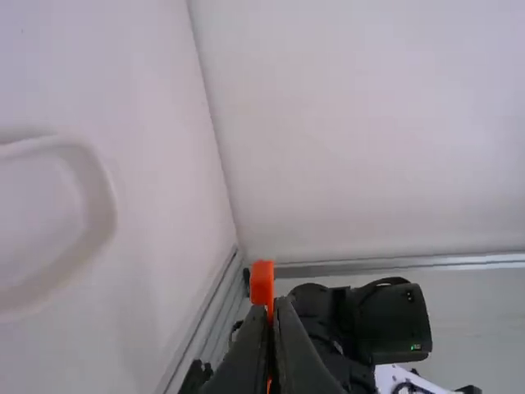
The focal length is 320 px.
Prompt: Still short of the shallow white dish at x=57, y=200 after the jaws advance 300mm straight ahead?
Response: No.

Prompt: How big is the sideways gap from the hand to the shallow white dish, and which way (millimeters)? Reply in plain English.
Response: Measured left/right from the fingertips, the shallow white dish sits 242mm to the left.

